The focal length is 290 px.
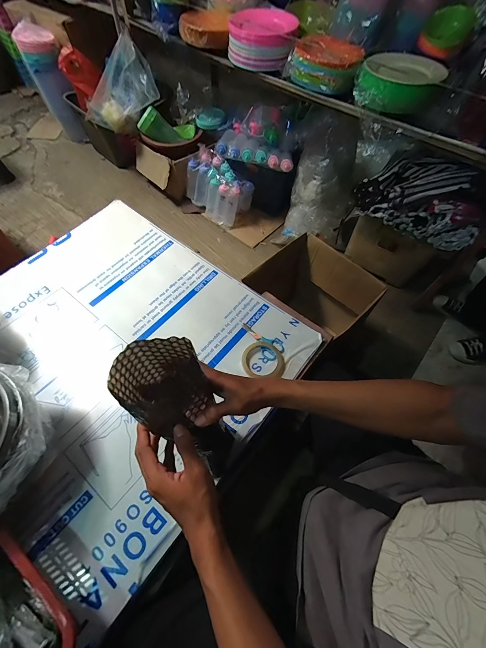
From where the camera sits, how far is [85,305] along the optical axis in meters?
0.787

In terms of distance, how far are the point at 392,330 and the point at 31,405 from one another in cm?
139.5

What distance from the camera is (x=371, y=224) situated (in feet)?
4.023

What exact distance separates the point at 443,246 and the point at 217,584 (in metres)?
1.227

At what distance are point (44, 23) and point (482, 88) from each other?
6.453 feet

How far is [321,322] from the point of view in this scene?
4.032ft

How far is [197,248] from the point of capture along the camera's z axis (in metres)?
1.536

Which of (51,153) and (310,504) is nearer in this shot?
(310,504)

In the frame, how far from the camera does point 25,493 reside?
548 mm

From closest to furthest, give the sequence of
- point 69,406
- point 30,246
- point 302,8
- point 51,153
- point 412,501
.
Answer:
point 412,501 < point 69,406 < point 302,8 < point 30,246 < point 51,153

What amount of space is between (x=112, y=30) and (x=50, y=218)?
0.904m

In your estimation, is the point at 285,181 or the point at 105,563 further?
the point at 285,181

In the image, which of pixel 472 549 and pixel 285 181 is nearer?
pixel 472 549

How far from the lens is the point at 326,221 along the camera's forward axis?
1352mm

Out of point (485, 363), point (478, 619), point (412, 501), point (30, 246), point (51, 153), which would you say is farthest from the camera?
point (51, 153)

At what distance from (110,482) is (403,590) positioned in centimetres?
49.5

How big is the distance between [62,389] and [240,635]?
0.577 meters

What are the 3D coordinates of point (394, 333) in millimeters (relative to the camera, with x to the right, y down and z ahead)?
(720, 44, 1379)

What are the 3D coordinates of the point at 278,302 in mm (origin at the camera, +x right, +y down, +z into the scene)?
(97, -59, 794)

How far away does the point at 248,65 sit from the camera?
1.054m

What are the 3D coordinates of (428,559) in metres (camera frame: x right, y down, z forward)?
(0.199, 0.253, 0.310)

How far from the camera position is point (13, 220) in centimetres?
151.4

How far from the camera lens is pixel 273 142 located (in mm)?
1382
